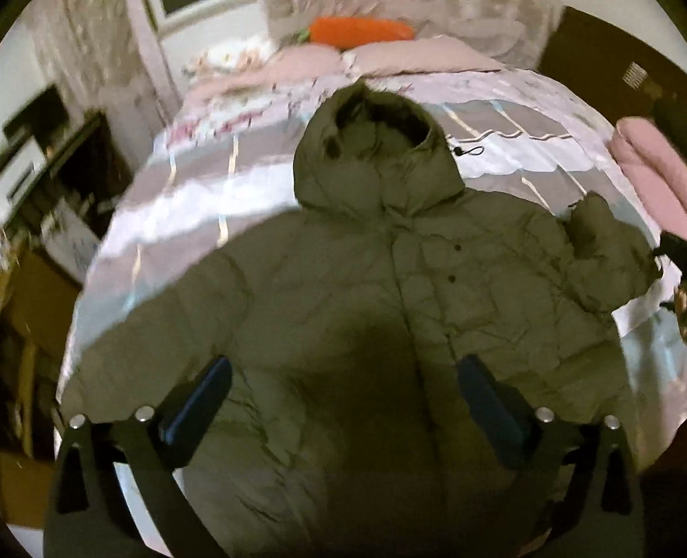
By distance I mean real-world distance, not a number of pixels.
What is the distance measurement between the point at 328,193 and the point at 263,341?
0.225 meters

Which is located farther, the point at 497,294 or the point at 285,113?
the point at 285,113

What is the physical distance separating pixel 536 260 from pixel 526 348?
139 millimetres

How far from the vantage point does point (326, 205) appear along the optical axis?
1.306 feet

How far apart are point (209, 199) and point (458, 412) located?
0.549m

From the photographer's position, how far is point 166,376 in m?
0.273

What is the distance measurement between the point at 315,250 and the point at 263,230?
0.294 ft

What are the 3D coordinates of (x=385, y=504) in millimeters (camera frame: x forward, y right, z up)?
(198, 40, -217)

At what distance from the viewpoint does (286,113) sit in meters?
0.674

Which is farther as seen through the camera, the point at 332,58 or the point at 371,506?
the point at 332,58

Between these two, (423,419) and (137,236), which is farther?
(137,236)

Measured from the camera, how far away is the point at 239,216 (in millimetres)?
457

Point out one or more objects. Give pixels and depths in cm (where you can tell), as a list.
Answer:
- bed [190, 201]: 50.3 cm
- orange carrot plush [362, 30]
- pink folded blanket [655, 169]
- olive-green hooded puffer jacket [353, 297]: 34.0 cm

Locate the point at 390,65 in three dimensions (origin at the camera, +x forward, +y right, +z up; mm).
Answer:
(779, 171, 778)

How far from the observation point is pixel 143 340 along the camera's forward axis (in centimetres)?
30.3

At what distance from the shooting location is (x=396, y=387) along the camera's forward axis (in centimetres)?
28.1

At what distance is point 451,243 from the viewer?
371 mm

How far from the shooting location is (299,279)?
13.88 inches
